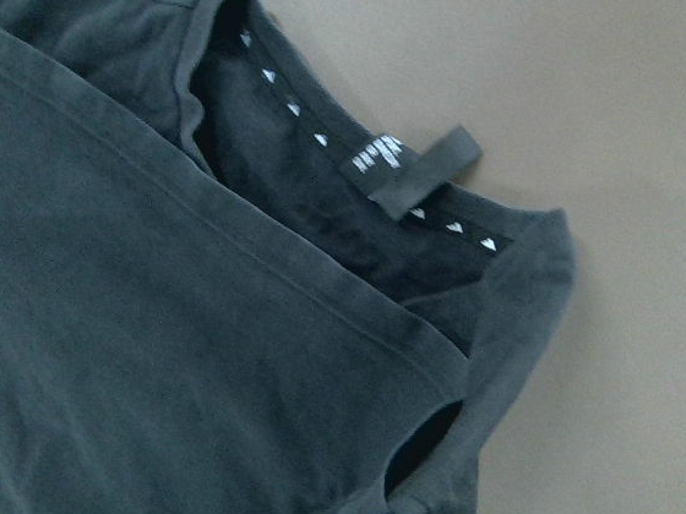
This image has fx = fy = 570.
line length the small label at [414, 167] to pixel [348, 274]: 2 inches
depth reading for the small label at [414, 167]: 10 inches
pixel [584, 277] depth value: 10 inches
